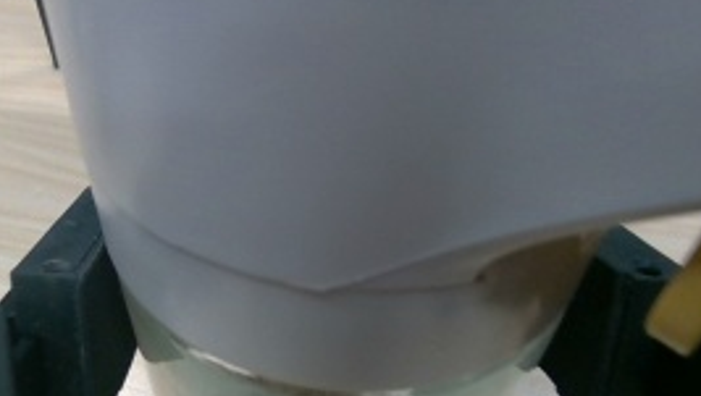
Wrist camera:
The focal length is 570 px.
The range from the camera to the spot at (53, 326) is 6.9 cm.
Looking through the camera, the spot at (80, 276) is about 6.8 cm away.
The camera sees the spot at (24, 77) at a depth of 26.6 cm.
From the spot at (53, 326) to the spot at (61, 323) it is 0.1 cm.
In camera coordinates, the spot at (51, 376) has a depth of 7.0 cm.
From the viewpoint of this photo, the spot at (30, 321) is 6.8 cm away.
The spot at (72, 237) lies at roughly 7.7 cm from the camera.
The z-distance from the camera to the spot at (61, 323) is 6.9 cm.
